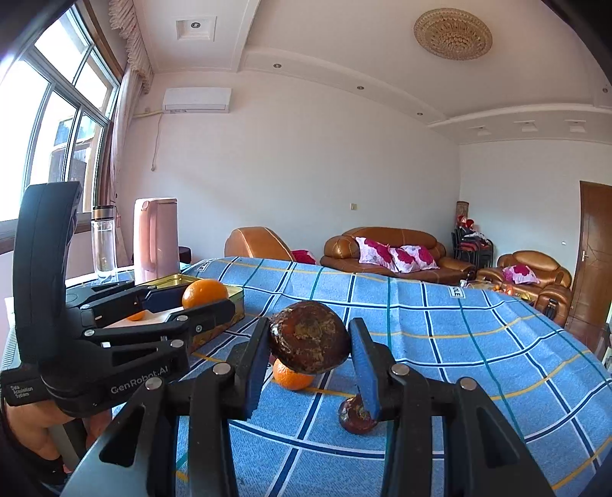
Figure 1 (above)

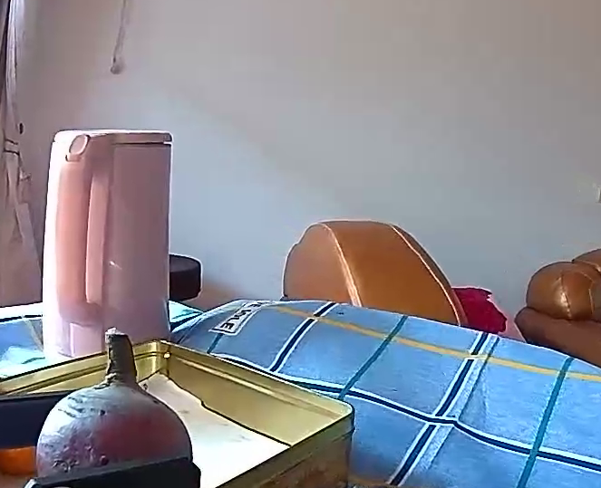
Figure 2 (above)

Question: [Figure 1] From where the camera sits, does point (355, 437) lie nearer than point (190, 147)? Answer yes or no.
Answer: yes

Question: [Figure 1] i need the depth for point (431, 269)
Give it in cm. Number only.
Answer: 269

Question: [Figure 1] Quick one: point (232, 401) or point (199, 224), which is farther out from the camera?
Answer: point (199, 224)

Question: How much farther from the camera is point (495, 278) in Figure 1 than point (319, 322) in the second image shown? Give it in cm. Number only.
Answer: 189

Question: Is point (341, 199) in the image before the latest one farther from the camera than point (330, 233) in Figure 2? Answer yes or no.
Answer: yes

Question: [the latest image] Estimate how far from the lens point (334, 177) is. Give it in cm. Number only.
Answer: 258

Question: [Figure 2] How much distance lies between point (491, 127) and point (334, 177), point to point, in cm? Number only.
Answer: 81

